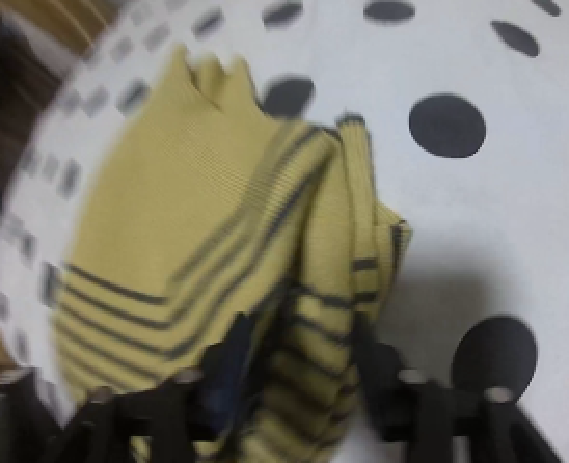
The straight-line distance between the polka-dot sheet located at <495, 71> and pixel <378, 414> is 28 cm.
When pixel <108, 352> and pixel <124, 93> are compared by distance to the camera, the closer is pixel <108, 352>.
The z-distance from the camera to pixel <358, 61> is 25 cm.
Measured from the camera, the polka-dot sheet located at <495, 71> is 19 cm away.
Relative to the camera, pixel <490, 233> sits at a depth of 16 cm.
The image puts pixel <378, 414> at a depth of 7 cm.
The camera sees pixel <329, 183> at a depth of 17 cm.
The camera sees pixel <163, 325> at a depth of 17 cm.
